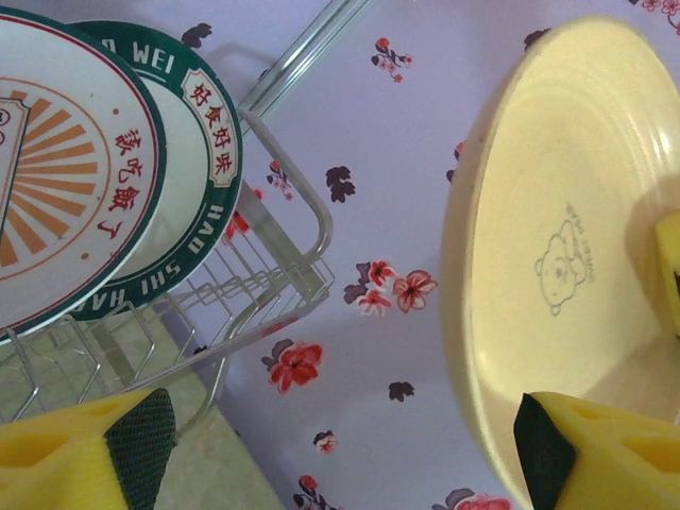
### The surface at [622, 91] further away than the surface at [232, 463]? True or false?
False.

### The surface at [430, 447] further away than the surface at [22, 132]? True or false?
True.

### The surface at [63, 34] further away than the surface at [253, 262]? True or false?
False.

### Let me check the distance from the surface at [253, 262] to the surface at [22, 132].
20.4 inches.

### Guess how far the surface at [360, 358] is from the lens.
26.2 inches.

